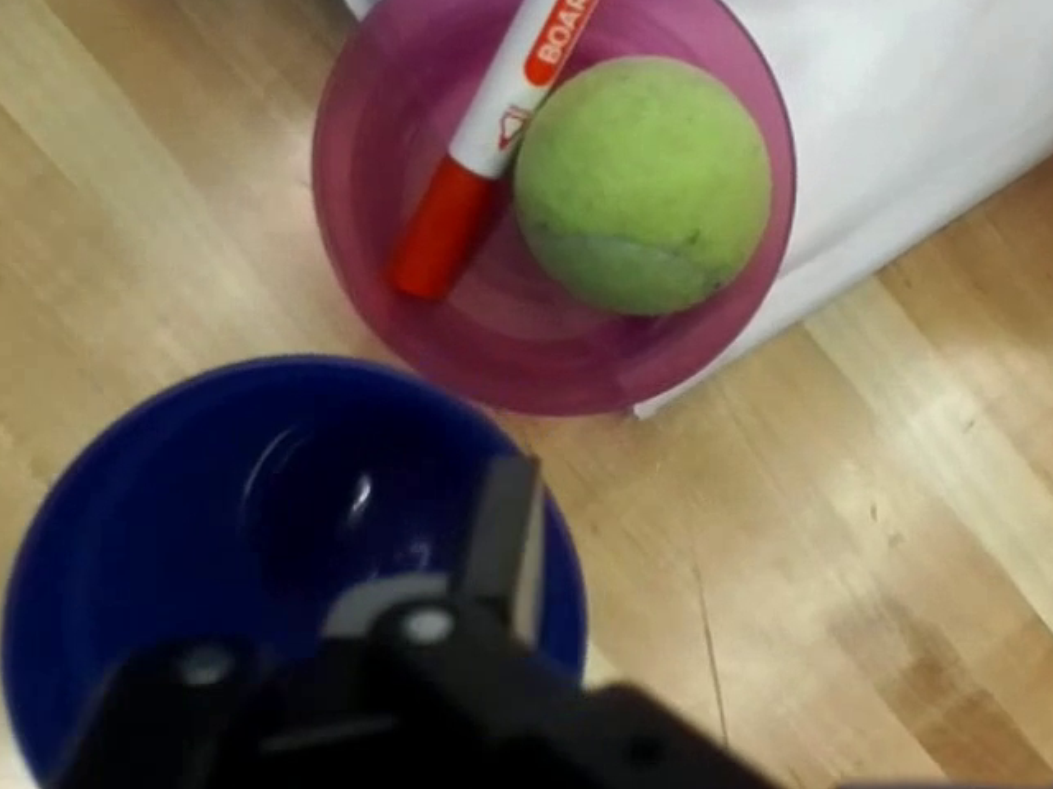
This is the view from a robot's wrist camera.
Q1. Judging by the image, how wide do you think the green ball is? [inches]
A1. 2.4

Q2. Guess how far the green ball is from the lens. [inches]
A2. 11.1

